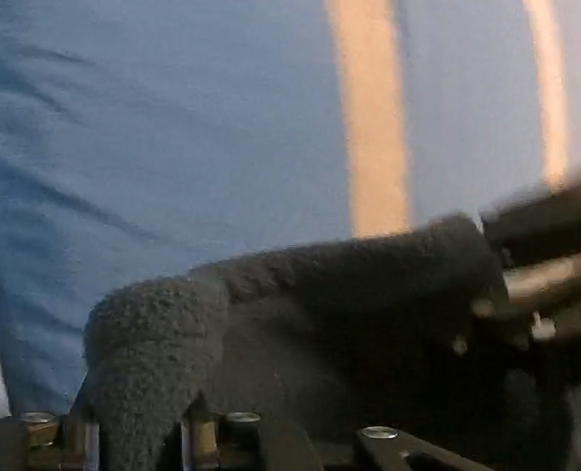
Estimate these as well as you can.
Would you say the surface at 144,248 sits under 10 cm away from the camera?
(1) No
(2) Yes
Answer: 1
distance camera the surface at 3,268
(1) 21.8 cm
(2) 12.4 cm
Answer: 1
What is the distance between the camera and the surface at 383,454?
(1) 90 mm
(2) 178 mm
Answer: 1
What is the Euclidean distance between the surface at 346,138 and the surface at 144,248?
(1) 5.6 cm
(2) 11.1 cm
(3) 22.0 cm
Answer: 2
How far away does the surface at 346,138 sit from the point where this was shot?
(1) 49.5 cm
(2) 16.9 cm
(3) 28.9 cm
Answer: 3
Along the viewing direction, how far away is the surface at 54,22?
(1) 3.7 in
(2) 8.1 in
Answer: 2
